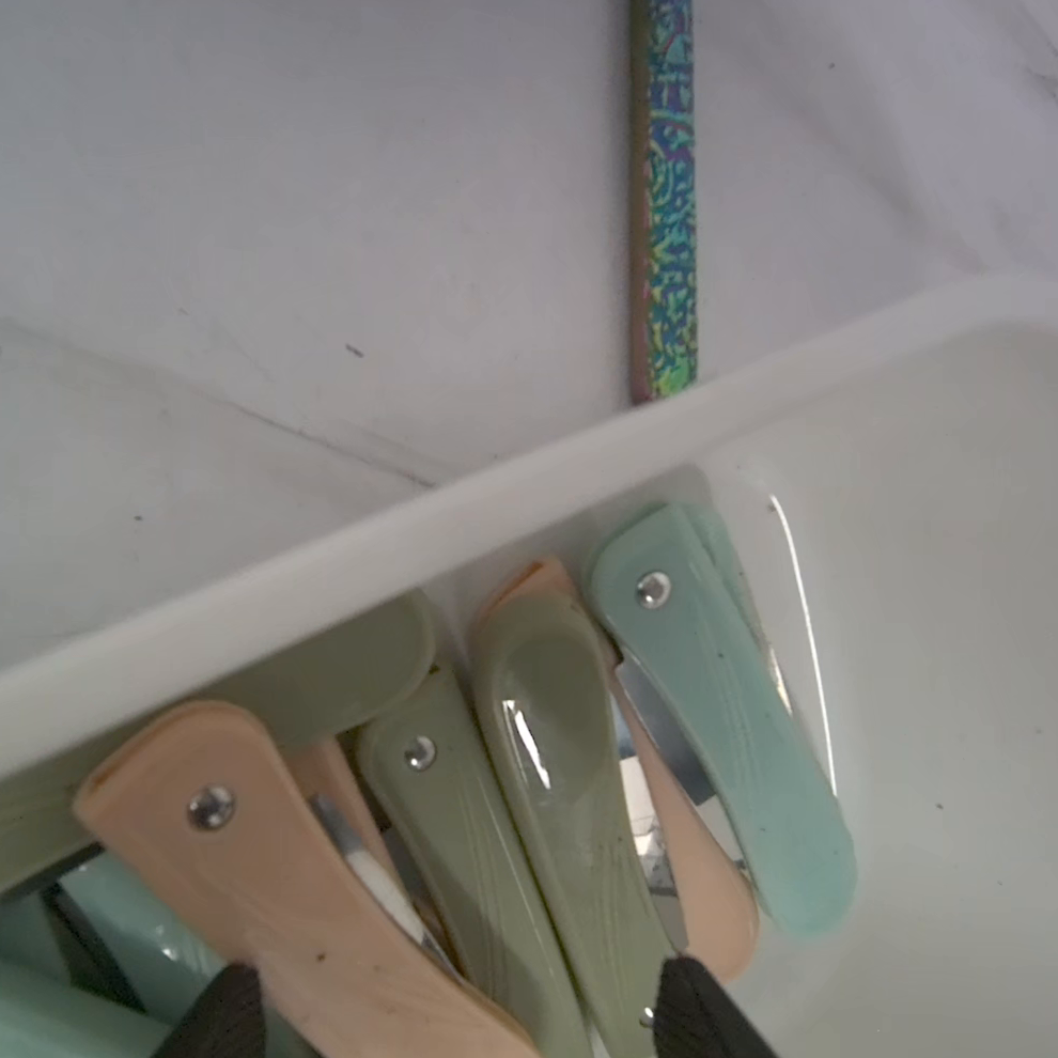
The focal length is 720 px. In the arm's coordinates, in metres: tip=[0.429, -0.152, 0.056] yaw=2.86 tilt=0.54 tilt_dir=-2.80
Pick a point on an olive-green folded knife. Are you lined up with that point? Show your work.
Olive-green folded knife: pixel (548, 783)
Where the gripper would land: (398, 941)
Error right in the picture ≈ 0.032 m
Error up in the picture ≈ 0.012 m
Picture right, in the arm's axes = (cos(yaw), sin(yaw)) = (cos(2.86), sin(2.86)) = (-0.961, 0.278)
Picture up, in the arm's axes = (-sin(yaw), cos(yaw)) = (-0.278, -0.961)
Move = error right × picture right + error up × picture up = 0.032 × (-0.961, 0.278) + 0.012 × (-0.278, -0.961) = (-0.034, -0.003) m
Goal = tip + move = (0.429, -0.152) + (-0.034, -0.003) = (0.395, -0.155) m
Distance to move = √((-0.034)² + (-0.003)²) = 0.034 m
Lined up (within 0.02 m)? 0.034 ≥ 0.02, so no
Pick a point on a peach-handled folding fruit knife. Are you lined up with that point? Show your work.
Peach-handled folding fruit knife: pixel (315, 907)
Where the gripper would land: (398, 941)
Error right in the picture ≈ -0.012 m
Error up in the picture ≈ 0.008 m
Picture right, in the arm's axes = (cos(yaw), sin(yaw)) = (cos(2.86), sin(2.86)) = (-0.961, 0.278)
Picture up, in the arm's axes = (-sin(yaw), cos(yaw)) = (-0.278, -0.961)
Move = error right × picture right + error up × picture up = -0.012 × (-0.961, 0.278) + 0.008 × (-0.278, -0.961) = (0.009, -0.011) m
Goal = tip + move = (0.429, -0.152) + (0.009, -0.011) = (0.438, -0.163) m
Distance to move = √(0.009² + (-0.011)²) = 0.014 m
Lined up (within 0.02 m)? 0.014 < 0.02, so yes
